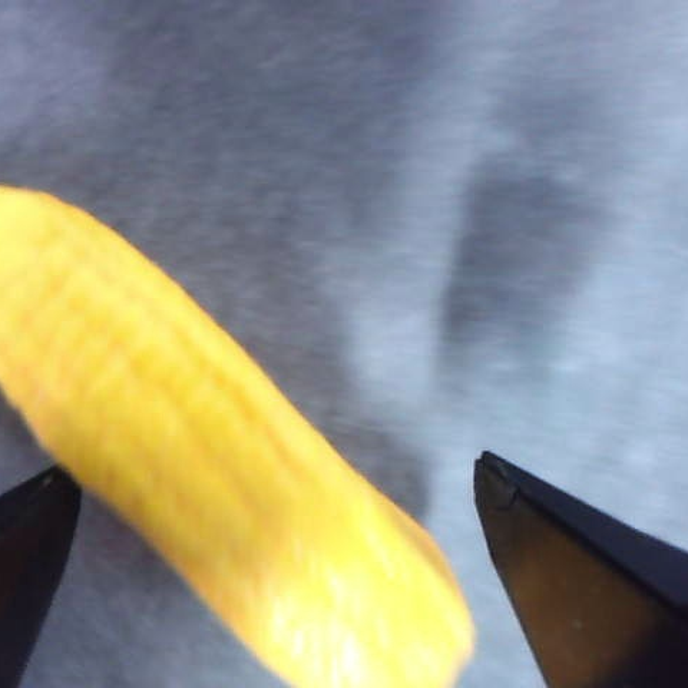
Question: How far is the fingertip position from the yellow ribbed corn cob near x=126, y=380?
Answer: The yellow ribbed corn cob near x=126, y=380 is 3.9 centimetres away.

